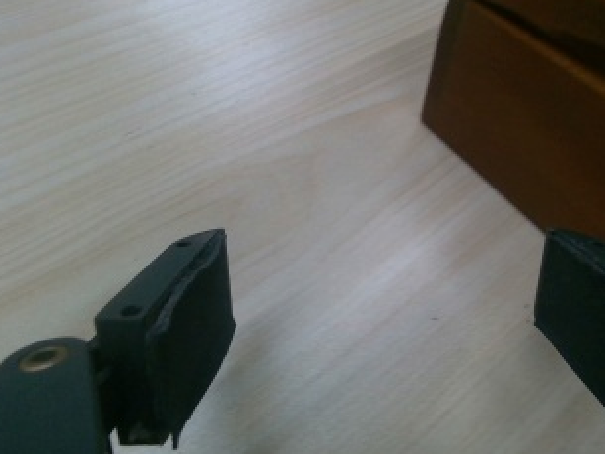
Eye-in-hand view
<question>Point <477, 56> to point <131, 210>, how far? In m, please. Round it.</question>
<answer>Best guess: 0.12 m.</answer>
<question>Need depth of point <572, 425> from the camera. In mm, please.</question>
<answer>Roughly 105 mm.</answer>
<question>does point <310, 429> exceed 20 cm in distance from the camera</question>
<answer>no</answer>
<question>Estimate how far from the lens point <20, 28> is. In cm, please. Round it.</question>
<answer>20 cm from the camera.</answer>
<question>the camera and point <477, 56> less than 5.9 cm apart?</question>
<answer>no</answer>
